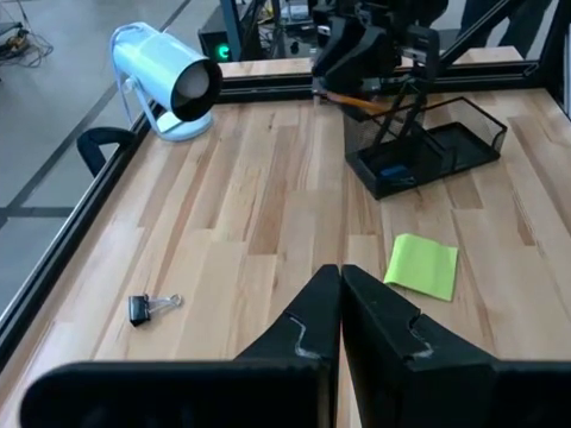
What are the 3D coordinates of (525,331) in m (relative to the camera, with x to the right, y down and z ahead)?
(0.238, 0.117, 0.365)

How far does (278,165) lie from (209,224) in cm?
14.6

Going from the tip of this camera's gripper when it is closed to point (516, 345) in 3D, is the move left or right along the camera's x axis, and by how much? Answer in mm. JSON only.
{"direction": "right", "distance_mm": 207}

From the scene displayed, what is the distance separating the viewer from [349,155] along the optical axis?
58.2 centimetres

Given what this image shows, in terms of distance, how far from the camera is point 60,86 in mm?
2990

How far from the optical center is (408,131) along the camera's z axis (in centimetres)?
55.6

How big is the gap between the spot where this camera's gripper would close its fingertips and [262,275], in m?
0.357

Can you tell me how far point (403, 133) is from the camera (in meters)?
0.553

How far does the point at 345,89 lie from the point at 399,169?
0.139 meters

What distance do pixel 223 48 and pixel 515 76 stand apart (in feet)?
5.312

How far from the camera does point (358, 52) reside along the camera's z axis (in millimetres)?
449

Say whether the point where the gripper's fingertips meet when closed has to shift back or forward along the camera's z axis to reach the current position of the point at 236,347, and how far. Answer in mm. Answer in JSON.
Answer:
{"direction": "forward", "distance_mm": 289}

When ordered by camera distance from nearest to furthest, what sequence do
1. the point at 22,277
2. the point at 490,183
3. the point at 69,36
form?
the point at 490,183, the point at 22,277, the point at 69,36

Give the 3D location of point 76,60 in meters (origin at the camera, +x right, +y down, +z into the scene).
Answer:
(-1.730, -1.281, 3.307)

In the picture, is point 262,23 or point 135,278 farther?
point 262,23

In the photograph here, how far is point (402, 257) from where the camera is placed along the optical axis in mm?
442

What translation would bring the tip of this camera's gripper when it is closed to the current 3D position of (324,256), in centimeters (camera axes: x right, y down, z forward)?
(3.0, 3.1, 35.8)

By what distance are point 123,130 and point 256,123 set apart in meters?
0.224

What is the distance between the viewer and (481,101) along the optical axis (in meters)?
0.658

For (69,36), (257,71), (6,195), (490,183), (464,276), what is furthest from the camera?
(69,36)

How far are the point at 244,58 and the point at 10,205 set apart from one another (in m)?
1.411

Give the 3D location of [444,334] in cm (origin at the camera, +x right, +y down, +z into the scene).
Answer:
(2.7, 2.1, 6.4)

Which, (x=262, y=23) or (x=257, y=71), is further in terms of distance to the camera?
(x=262, y=23)

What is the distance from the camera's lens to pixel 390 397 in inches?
2.48

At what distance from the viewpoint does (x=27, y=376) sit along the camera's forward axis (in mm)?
408

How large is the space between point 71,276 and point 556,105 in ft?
2.560

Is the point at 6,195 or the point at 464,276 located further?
the point at 6,195
